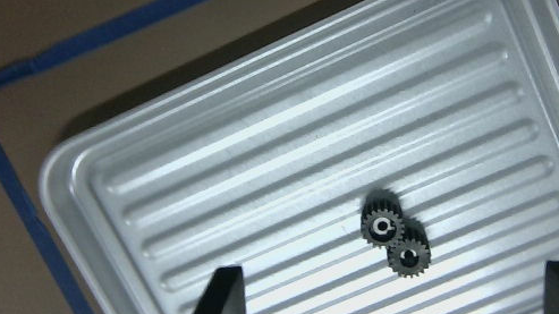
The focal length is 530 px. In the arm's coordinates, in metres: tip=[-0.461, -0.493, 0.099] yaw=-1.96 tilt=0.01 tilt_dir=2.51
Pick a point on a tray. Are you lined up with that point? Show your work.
Tray: pixel (442, 94)
Going straight down, the gripper lands at: (377, 180)
Offset right in the image ≈ 0.032 m
Offset up in the image ≈ 0.043 m
Image right, in the arm's axes = (cos(yaw), sin(yaw)) = (cos(-1.96), sin(-1.96)) = (-0.379, -0.925)
Image up, in the arm's axes = (-sin(yaw), cos(yaw)) = (0.925, -0.379)
Move = offset right × image right + offset up × image up = 0.032 × (-0.379, -0.925) + 0.043 × (0.925, -0.379) = (0.028, -0.046) m
New position = tip + move = (-0.461, -0.493) + (0.028, -0.046) = (-0.433, -0.539) m
Distance to move = √(0.028² + (-0.046)²) = 0.054 m
Lined up (within 0.02 m)? 0.054 ≥ 0.02, so no
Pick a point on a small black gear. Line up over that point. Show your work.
Small black gear: pixel (381, 222)
Going straight down, the gripper lands at: (377, 180)
Offset right in the image ≈ 0.002 m
Offset up in the image ≈ -0.020 m
Image right, in the arm's axes = (cos(yaw), sin(yaw)) = (cos(-1.96), sin(-1.96)) = (-0.379, -0.925)
Image up, in the arm's axes = (-sin(yaw), cos(yaw)) = (0.925, -0.379)
Move = offset right × image right + offset up × image up = 0.002 × (-0.379, -0.925) + (-0.020) × (0.925, -0.379) = (-0.019, 0.006) m
New position = tip + move = (-0.461, -0.493) + (-0.019, 0.006) = (-0.480, -0.487) m
Distance to move = √((-0.019)² + 0.006²) = 0.01992 m
Already lined up (within 0.02 m)? 0.01992 < 0.02, so yes
